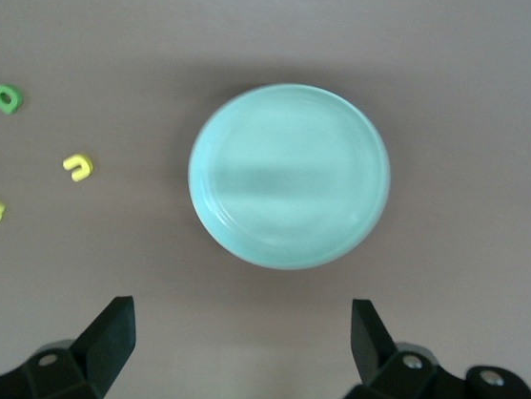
<question>Could you estimate how far the blue plate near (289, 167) is from the fingertips of the gripper?
A) 9.0 inches B) 12.8 inches C) 25.7 inches D) 18.1 inches</question>
<answer>A</answer>
